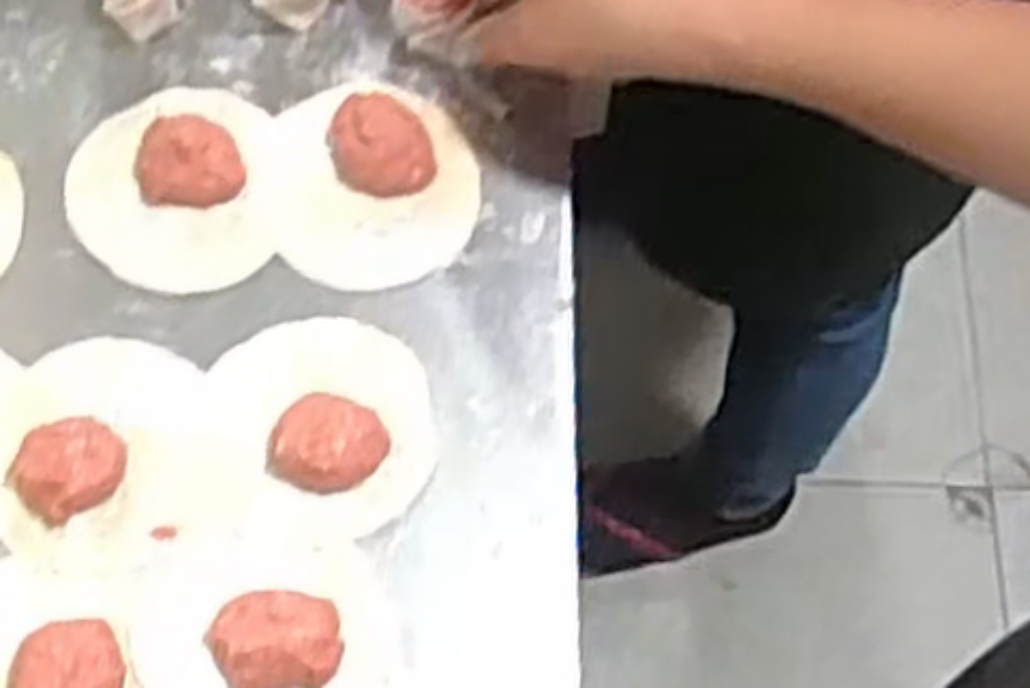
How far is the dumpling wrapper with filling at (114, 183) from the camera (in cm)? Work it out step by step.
Opposite edges: (63, 190), (277, 190)
True size ≈ 7.8 cm
Size in pixels = 277 - 63 = 214 px
Focal length ≈ 1520 px
Depth = focal length · true size / size in pixels = 1520 · 7.8 / 214 = 55.4 cm
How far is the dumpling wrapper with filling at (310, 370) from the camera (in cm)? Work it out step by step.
Opposite edges: (211, 422), (435, 422)
True size ≈ 7.7 cm
Size in pixels = 435 - 211 = 224 px
Depth = focal length · true size / size in pixels = 1520 · 7.7 / 224 = 52.2 cm
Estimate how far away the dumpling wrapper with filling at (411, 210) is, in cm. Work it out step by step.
Opposite edges: (374, 81), (374, 291)
True size ≈ 7.7 cm
Size in pixels = 291 - 81 = 210 px
Depth = focal length · true size / size in pixels = 1520 · 7.7 / 210 = 55.7 cm
